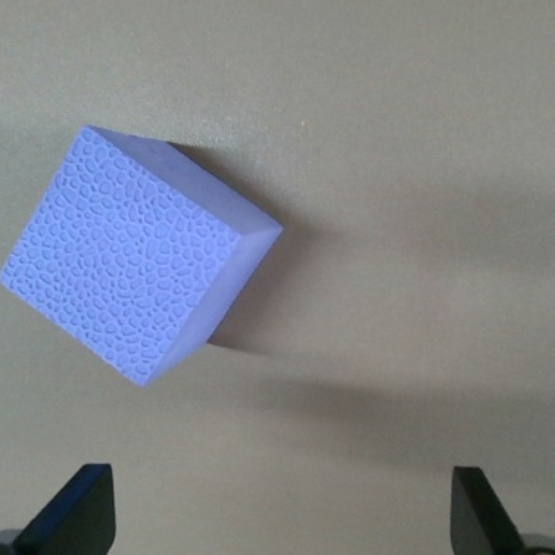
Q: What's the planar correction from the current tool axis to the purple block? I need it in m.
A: left by 0.043 m and up by 0.072 m
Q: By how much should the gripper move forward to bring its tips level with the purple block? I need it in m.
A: 0.012 m
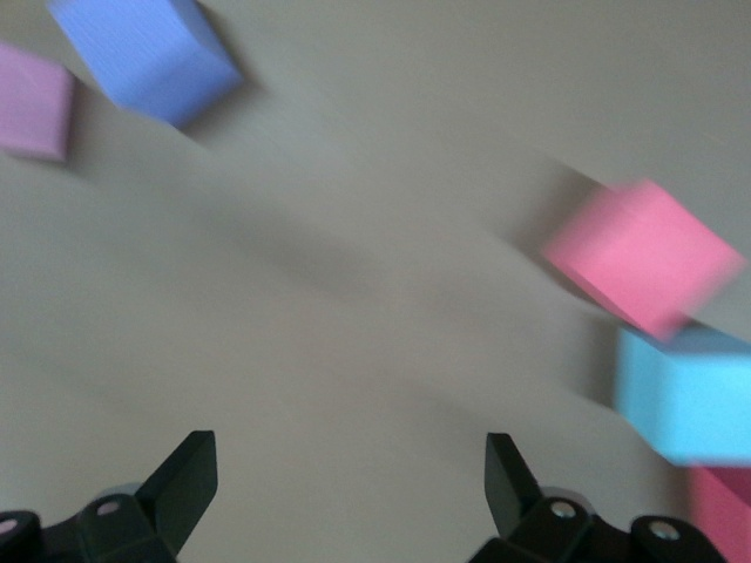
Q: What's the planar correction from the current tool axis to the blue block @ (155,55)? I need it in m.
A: left by 0.113 m and up by 0.182 m
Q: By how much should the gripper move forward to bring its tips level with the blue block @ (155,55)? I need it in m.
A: 0.101 m
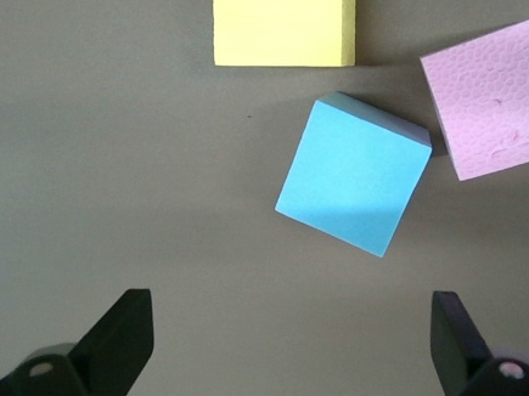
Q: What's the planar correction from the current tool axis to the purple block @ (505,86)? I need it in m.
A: right by 0.089 m and up by 0.081 m
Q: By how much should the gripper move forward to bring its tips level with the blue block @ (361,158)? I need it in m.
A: 0.059 m
